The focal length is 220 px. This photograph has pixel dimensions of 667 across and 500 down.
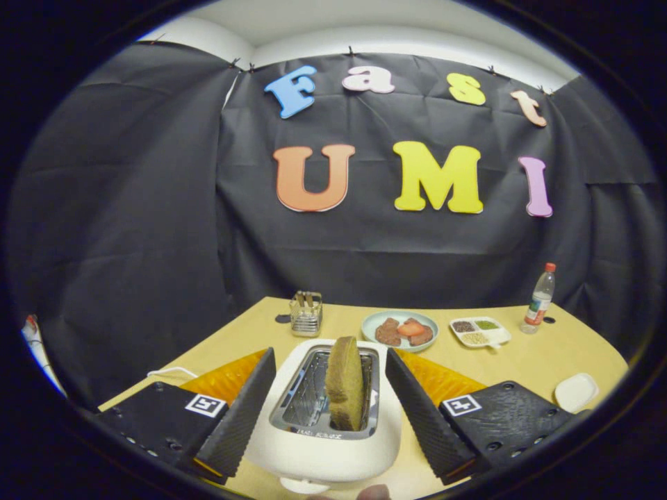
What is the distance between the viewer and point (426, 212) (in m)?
0.77

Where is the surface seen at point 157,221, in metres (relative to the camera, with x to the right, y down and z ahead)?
(-0.579, -0.110, 0.557)

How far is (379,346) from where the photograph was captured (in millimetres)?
244

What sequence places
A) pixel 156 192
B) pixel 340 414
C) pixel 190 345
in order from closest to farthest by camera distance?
1. pixel 340 414
2. pixel 156 192
3. pixel 190 345

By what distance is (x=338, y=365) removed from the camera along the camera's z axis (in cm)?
15.5

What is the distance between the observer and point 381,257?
2.658 ft

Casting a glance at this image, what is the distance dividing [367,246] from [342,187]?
268 mm

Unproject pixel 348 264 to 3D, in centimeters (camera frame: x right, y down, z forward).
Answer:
(5.5, 6.1, 83.2)

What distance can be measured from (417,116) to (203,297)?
1.18 metres

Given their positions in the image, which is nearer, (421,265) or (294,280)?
(421,265)

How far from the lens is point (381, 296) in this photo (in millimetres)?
828

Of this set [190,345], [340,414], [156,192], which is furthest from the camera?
[190,345]

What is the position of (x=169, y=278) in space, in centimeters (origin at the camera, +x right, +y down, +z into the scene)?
(-56.4, 10.8, 60.6)

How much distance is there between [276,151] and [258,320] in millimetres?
725

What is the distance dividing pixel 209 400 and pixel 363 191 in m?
0.82

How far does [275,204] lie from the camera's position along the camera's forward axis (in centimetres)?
82.7

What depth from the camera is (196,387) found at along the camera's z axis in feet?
0.24

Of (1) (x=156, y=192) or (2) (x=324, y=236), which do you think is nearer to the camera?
(1) (x=156, y=192)

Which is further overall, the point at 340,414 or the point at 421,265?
the point at 421,265

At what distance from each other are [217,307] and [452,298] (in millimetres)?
953

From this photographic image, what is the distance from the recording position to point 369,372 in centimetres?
20.4

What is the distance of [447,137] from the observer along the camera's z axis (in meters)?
0.69

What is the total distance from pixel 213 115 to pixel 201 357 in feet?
3.30
